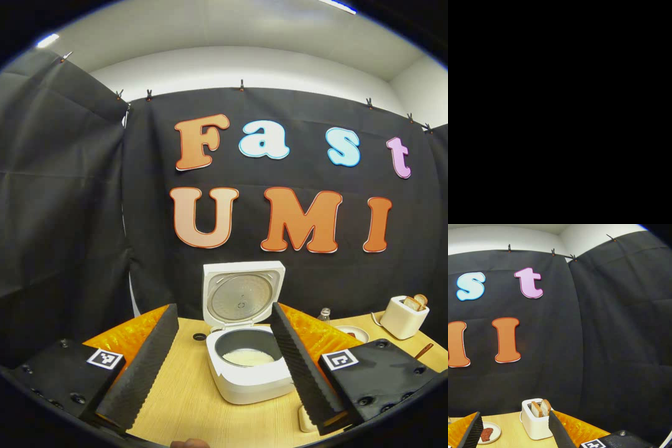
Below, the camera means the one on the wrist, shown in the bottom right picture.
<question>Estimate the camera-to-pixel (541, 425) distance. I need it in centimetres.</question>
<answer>44.8 cm.</answer>
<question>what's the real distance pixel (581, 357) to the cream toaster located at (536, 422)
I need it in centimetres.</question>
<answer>67.9 cm.</answer>
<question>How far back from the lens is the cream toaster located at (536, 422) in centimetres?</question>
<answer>44.2 cm.</answer>
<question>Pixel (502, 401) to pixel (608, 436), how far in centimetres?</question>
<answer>88.7 cm.</answer>
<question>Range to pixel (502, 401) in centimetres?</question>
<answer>74.1 cm.</answer>
